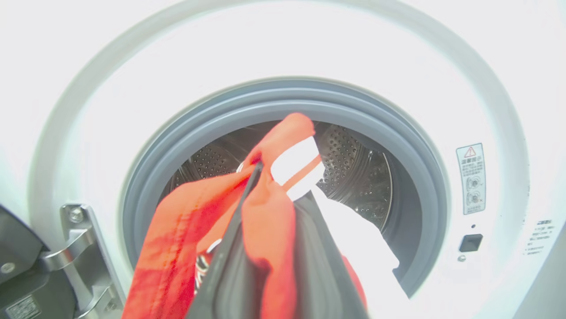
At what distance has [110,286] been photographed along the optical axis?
23.4 centimetres

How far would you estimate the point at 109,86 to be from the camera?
0.553 feet

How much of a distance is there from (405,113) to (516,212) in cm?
16.8

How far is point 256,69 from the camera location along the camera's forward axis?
0.559 feet

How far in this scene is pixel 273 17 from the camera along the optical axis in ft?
0.514

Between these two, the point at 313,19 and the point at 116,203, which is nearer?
the point at 313,19

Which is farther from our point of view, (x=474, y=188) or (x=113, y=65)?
(x=474, y=188)

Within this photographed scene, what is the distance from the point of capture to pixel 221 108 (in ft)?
0.584

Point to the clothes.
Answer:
(265,221)

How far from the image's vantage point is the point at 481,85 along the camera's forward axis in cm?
17.1

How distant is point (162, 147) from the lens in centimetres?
18.8

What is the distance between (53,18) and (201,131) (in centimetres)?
12.3

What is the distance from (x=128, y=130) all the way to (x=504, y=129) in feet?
1.080

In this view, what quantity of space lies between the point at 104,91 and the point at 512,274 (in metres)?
0.452

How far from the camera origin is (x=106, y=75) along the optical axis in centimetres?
16.3

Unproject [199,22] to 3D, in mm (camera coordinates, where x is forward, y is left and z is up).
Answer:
(156, 59, 95)

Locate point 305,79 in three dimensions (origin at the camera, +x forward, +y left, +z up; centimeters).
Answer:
(17.5, -2.0, 6.0)
